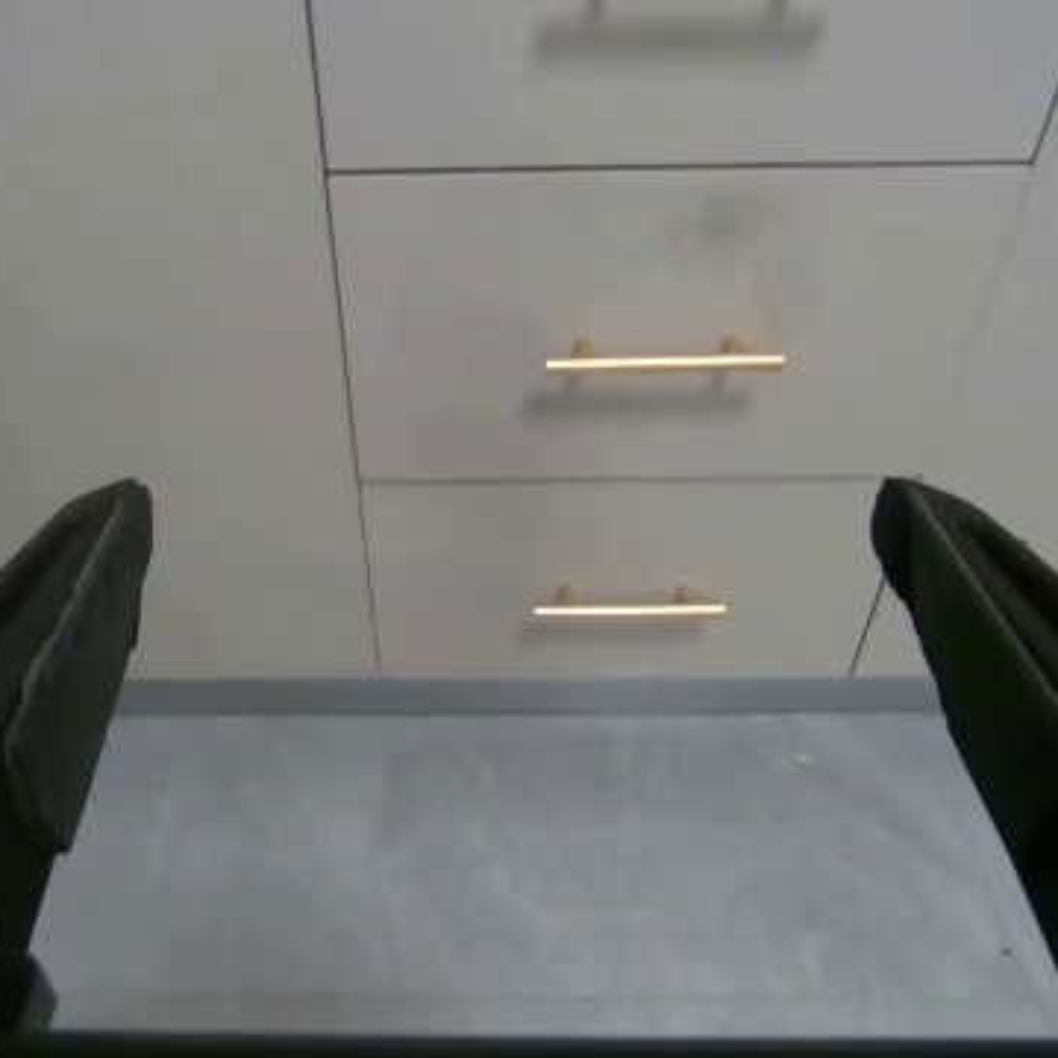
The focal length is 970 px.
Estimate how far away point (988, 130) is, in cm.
52.7
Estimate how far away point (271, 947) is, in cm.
73.7
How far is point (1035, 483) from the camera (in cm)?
68.0
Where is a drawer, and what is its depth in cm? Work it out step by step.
Pixel: (821, 263)
Opposite edges: (349, 327), (975, 320)
Apparent size = sqrt((975 - 349)**2 + (327 - 320)**2) = 626 px
Physical size ~ 39.2 cm
Depth = focal length * physical size / apparent size = 970 * 39.2 / 626 = 60.7 cm
